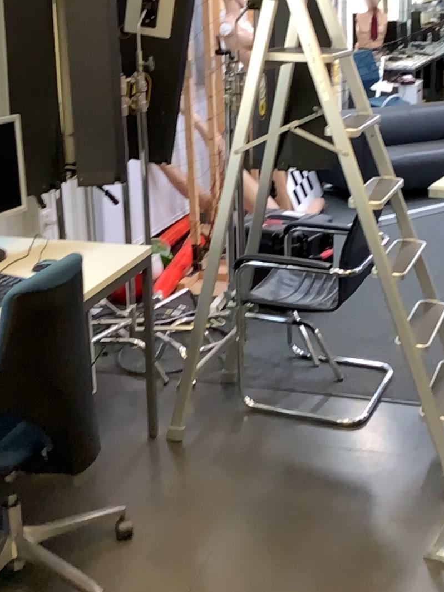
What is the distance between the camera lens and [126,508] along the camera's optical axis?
115 inches

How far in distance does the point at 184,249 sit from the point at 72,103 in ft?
5.31

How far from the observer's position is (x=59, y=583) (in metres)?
2.58

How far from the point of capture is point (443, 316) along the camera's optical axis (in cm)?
310

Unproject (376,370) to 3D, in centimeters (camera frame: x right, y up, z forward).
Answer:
(67, -32, 388)

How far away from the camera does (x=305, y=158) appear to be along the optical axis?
11.3ft

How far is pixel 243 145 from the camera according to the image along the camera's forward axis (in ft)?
9.92

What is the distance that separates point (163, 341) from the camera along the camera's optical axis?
153 inches

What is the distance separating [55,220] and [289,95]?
119 cm

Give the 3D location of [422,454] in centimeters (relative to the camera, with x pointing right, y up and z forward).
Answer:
(71, -56, 318)

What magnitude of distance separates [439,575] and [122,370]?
6.07ft

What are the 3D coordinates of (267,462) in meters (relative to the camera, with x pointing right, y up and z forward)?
(0.16, -0.58, 3.18)

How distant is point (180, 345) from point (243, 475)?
782mm

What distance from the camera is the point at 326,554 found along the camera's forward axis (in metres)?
2.67

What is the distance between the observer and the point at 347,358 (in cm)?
400

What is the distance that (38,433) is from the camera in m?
2.47
